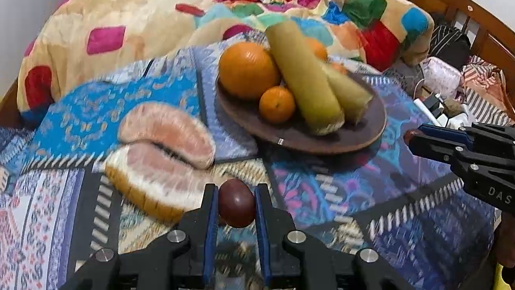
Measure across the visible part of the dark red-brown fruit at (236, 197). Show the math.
Actual size ≈ 2.5 cm
Opposite edges: (236, 178), (236, 228)
Size in the image = 228 - 178 = 50 px
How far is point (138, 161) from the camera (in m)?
0.173
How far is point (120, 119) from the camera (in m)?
0.232
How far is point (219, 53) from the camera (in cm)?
43.8
